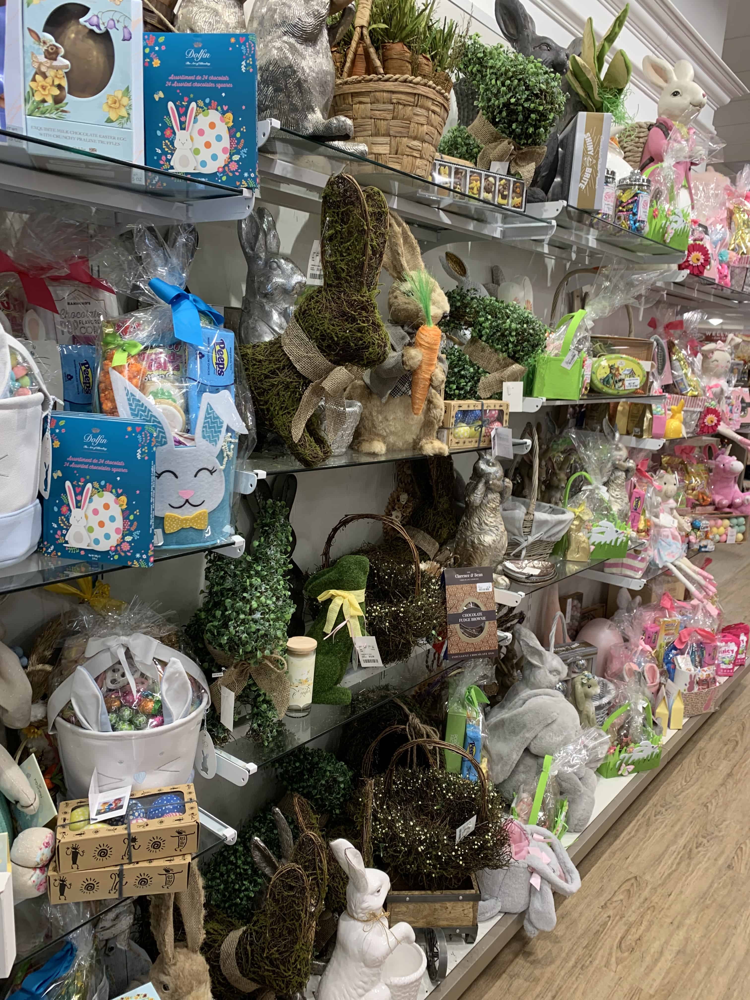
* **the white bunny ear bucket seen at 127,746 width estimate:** 0.21 m
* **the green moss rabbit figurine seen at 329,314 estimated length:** 0.35 m
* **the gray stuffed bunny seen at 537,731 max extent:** 0.45 m
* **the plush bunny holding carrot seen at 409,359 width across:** 0.15 m
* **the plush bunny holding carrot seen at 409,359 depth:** 1.57 m
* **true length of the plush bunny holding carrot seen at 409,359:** 0.36 m
